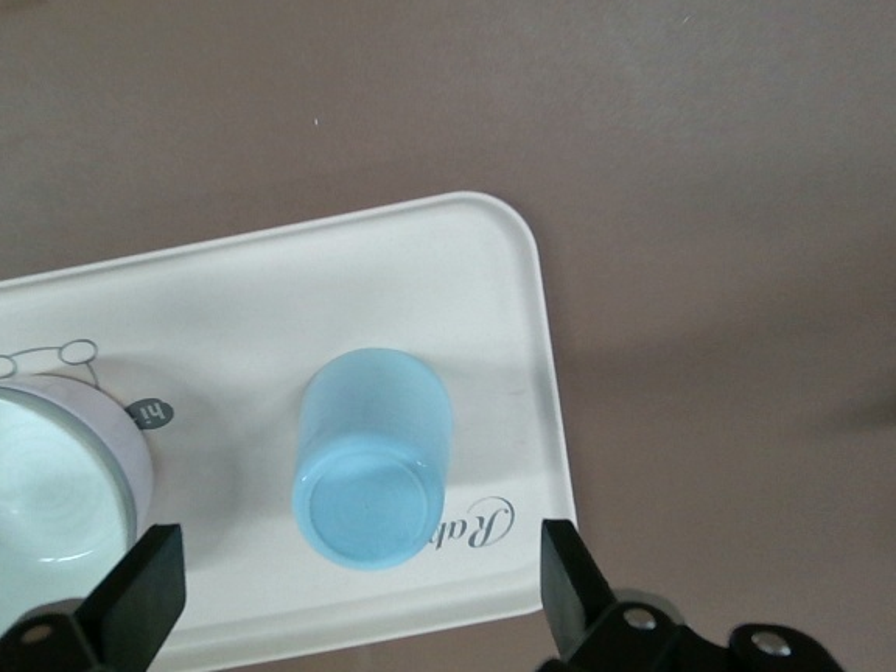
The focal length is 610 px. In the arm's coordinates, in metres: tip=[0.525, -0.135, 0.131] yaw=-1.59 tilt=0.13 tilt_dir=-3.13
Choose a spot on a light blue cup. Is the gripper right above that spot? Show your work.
Light blue cup: pixel (371, 470)
Where the gripper would land: (372, 463)
Offset right in the image: about 0.000 m
Offset up in the image: about -0.002 m
Image right, in the arm's axes = (cos(yaw), sin(yaw)) = (cos(-1.59), sin(-1.59)) = (-0.019, -1.000)
Image up, in the arm's axes = (-sin(yaw), cos(yaw)) = (1.000, -0.019)
Move = offset right * image right + offset up * image up = 0.000 * (-0.019, -1.000) + (-0.002) * (1.000, -0.019) = (-0.002, 0.000) m
New position = tip + move = (0.525, -0.135) + (-0.002, 0.000) = (0.523, -0.135) m
Length of the move = sqrt((-0.002)^2 + 0.000^2) = 0.002 m
Lined up (within 0.02 m)? 0.002 < 0.02, so yes
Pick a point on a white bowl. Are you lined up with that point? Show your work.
White bowl: pixel (2, 470)
Where the gripper would land: (372, 463)
Offset right in the image: about -0.181 m
Offset up in the image: about -0.039 m
Image right, in the arm's axes = (cos(yaw), sin(yaw)) = (cos(-1.59), sin(-1.59)) = (-0.019, -1.000)
Image up, in the arm's axes = (-sin(yaw), cos(yaw)) = (1.000, -0.019)
Move = offset right * image right + offset up * image up = -0.181 * (-0.019, -1.000) + (-0.039) * (1.000, -0.019) = (-0.036, 0.182) m
New position = tip + move = (0.525, -0.135) + (-0.036, 0.182) = (0.489, 0.047) m
Length of the move = sqrt((-0.036)^2 + 0.182^2) = 0.186 m
Lined up (within 0.02 m)? 0.186 >= 0.02, so no
